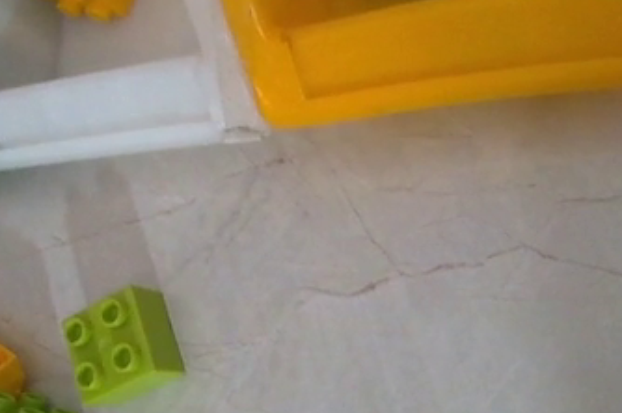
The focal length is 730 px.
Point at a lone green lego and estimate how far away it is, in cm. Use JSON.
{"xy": [123, 341], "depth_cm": 24.1}
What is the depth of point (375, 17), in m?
0.188
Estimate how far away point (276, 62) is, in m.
0.199
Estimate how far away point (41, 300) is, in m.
0.288
